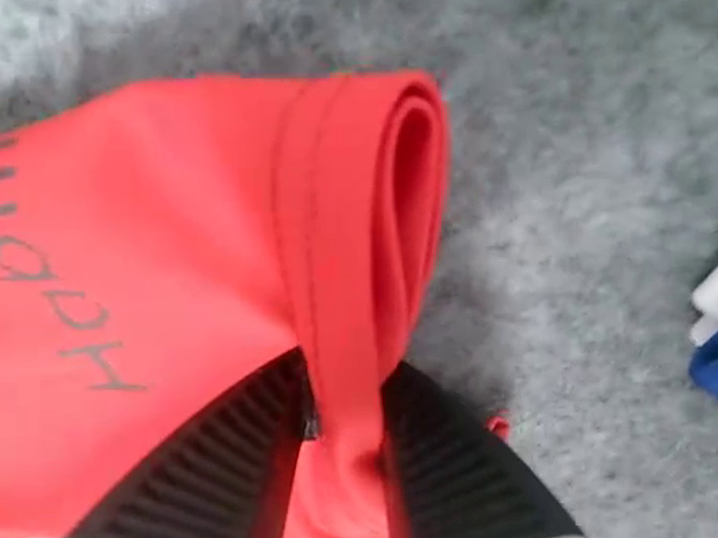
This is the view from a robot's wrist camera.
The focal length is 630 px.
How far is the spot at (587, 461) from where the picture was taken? 18cm.
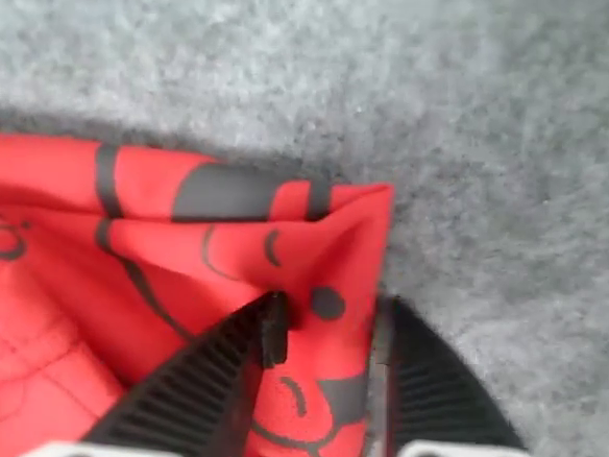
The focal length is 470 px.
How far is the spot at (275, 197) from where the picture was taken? 11cm.
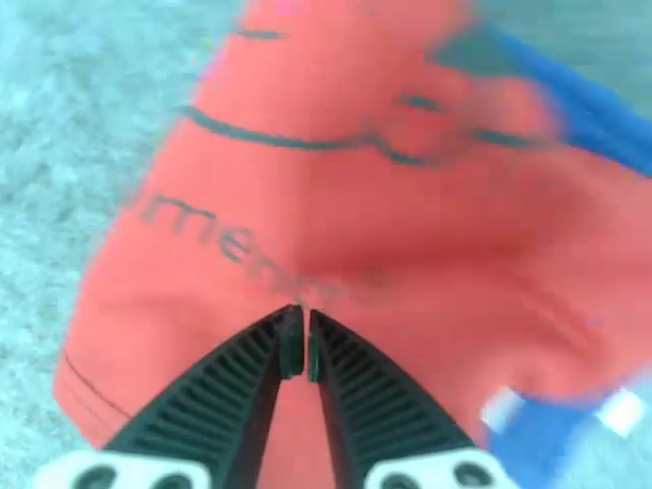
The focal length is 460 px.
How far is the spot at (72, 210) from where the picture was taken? 17cm.
